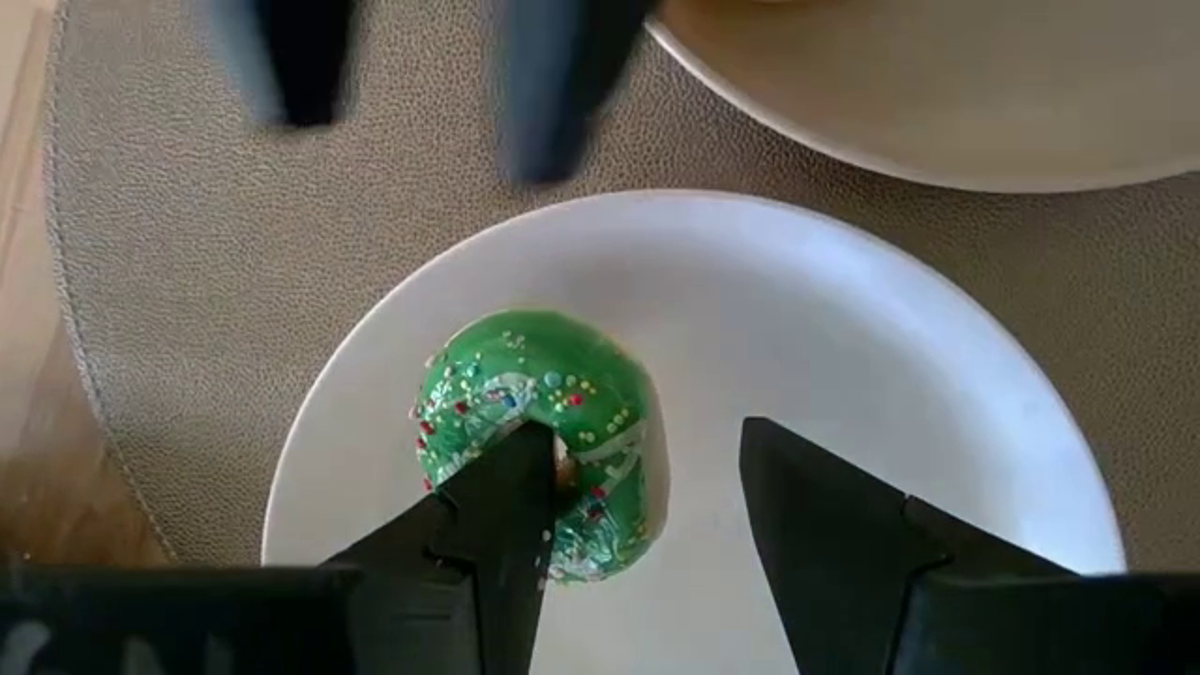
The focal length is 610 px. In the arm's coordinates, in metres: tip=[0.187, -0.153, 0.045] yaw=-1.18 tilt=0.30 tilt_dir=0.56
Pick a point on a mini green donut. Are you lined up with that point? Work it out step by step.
Mini green donut: pixel (582, 402)
Where the gripper would land: (660, 449)
Offset right in the picture ≈ -0.013 m
Offset up in the picture ≈ 0.011 m
Picture right, in the arm's axes = (cos(yaw), sin(yaw)) = (cos(-1.18), sin(-1.18)) = (0.381, -0.925)
Picture up, in the arm's axes = (-sin(yaw), cos(yaw)) = (0.925, 0.381)
Move = offset right * picture right + offset up * picture up = -0.013 * (0.381, -0.925) + 0.011 * (0.925, 0.381) = (0.005, 0.016) m
Goal = tip + move = (0.187, -0.153) + (0.005, 0.016) = (0.192, -0.137) m
Length of the move = sqrt(0.005^2 + 0.016^2) = 0.017 m
Lined up (within 0.02 m)? 0.017 < 0.02, so yes
